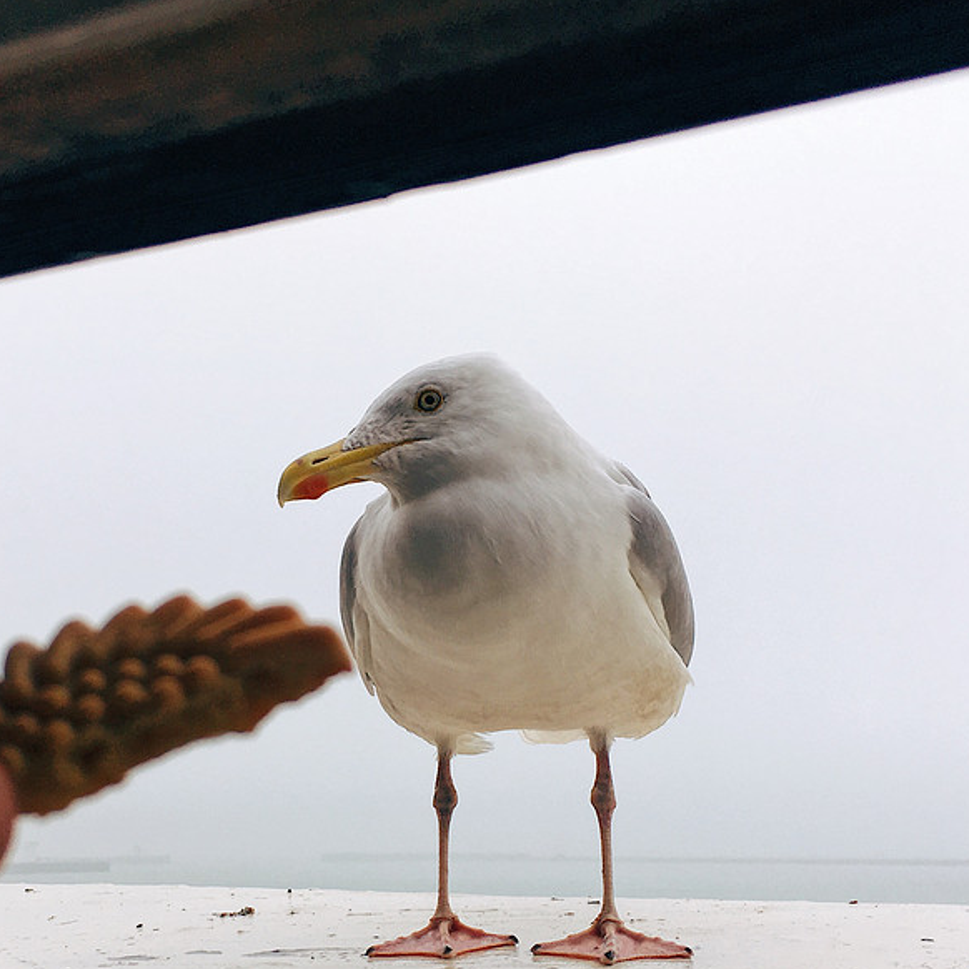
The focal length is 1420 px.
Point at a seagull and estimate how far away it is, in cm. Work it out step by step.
Position in the image: (505, 603)
Endpoints: (445, 360), (601, 959)
Apparent span = √((601 - 445)² + (959 - 360)²) = 619 px
Physical span ≈ 28.0 cm
Depth = focal length · physical span / apparent span = 1420 · 28.0 / 619 = 64.2 cm
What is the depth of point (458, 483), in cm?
62.8
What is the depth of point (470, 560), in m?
0.605
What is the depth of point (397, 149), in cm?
23.6
